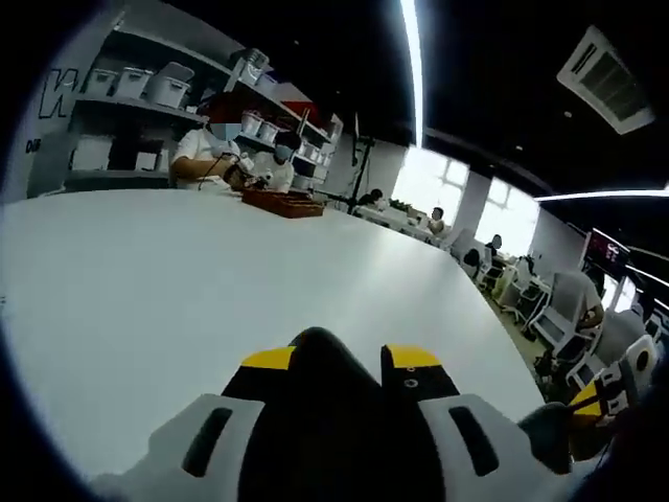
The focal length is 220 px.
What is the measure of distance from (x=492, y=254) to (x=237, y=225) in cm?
473.8

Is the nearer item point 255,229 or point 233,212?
point 255,229

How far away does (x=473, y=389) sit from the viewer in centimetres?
18.6

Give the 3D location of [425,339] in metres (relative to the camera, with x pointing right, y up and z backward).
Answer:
(0.125, -0.126, -0.280)

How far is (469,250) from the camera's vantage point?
466.9 centimetres

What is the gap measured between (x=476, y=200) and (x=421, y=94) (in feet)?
11.142

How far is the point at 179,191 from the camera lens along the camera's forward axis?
0.700 meters

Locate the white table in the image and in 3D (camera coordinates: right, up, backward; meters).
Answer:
(158, 282), at (-0.217, -0.039, -0.200)

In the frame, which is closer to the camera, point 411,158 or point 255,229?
point 255,229

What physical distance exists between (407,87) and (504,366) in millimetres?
3728

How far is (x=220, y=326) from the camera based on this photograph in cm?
18.6

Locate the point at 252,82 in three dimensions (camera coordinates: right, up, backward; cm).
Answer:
(-97.3, 191.4, -182.8)

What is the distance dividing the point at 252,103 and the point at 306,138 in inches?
64.82

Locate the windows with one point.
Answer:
(457,191)

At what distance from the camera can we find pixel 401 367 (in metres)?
0.082

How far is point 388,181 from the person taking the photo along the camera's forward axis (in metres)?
5.075

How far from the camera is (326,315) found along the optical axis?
27.5 cm

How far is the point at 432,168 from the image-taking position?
4855mm

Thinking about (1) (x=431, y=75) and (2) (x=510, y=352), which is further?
(1) (x=431, y=75)
